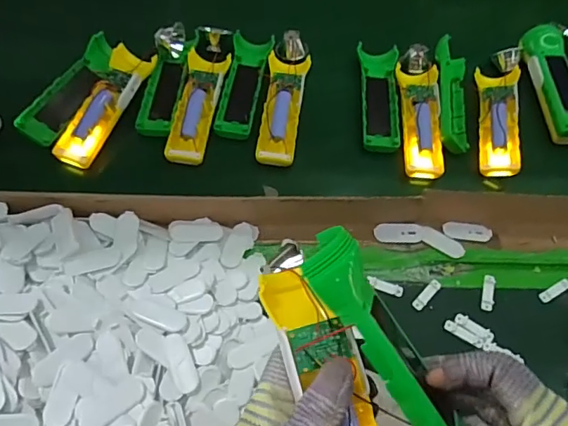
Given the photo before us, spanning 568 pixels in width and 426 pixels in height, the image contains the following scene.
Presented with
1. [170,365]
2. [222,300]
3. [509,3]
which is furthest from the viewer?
[509,3]

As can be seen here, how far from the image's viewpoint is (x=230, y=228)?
0.473 metres

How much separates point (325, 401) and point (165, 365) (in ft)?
0.596

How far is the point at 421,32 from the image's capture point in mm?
937

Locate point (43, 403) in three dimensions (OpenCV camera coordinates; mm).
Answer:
(-178, 142, 353)

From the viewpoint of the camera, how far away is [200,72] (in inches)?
22.95

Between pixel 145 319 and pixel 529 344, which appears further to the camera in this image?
pixel 529 344

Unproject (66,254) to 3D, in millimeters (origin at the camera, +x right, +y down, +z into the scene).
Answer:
(-192, 36, 421)

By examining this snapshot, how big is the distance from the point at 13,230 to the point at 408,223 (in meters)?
0.379

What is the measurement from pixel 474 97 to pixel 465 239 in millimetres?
218

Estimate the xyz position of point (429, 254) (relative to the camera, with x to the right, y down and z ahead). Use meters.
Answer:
(0.147, 0.042, 0.483)

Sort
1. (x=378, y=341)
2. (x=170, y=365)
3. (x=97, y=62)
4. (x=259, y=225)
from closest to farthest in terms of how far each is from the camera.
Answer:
(x=378, y=341) < (x=170, y=365) < (x=259, y=225) < (x=97, y=62)

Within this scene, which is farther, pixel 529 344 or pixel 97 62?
pixel 97 62

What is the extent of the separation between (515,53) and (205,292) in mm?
519

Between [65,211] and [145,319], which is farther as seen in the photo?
[65,211]

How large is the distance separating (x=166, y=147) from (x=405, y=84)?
303 mm

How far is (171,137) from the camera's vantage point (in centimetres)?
53.7

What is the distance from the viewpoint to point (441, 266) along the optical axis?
484 millimetres

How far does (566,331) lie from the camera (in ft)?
1.507

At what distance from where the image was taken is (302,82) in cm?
57.8

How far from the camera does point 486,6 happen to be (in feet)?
2.884

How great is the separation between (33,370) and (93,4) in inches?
24.76

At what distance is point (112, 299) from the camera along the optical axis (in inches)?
15.95
